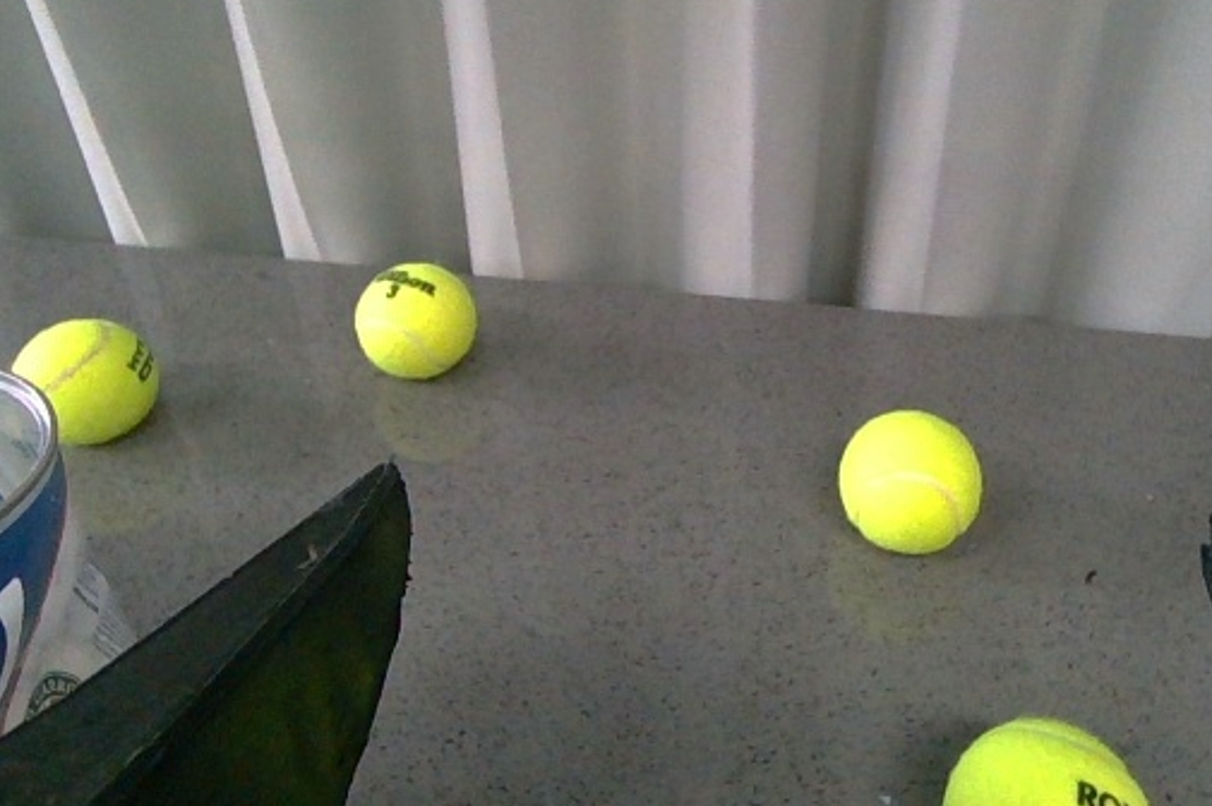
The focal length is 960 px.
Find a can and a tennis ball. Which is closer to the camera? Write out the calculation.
Can: pixel (27, 497), depth ≈ 22.5 cm
Tennis ball: pixel (913, 485), depth ≈ 44.2 cm
Comparison: 22.5 < 44.2
Closer: can
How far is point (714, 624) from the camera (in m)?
0.429
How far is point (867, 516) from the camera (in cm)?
45.6
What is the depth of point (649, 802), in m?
0.356
